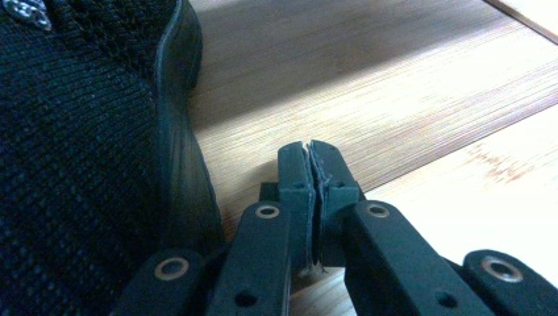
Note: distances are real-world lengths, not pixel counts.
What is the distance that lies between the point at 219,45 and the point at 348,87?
0.260 ft

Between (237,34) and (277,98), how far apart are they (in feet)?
0.189

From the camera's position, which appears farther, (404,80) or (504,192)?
(404,80)

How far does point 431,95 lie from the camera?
0.137 m

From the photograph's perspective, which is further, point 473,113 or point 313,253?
point 473,113

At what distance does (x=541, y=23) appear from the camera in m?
0.158

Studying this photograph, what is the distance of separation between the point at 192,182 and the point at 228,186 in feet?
0.074

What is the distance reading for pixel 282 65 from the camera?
0.154 meters

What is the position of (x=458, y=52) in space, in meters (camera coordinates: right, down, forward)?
(0.096, -0.057, 0.152)

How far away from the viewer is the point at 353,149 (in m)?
0.123

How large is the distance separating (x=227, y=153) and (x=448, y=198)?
9.1 cm

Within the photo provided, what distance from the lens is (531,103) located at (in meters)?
0.131

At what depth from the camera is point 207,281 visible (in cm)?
4.8

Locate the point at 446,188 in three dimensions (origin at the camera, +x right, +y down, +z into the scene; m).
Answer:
(0.066, 0.012, 0.111)

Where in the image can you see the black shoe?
[79, 163]

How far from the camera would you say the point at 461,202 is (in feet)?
0.357

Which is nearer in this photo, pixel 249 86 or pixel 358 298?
pixel 358 298

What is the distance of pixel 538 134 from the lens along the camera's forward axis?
0.402 feet
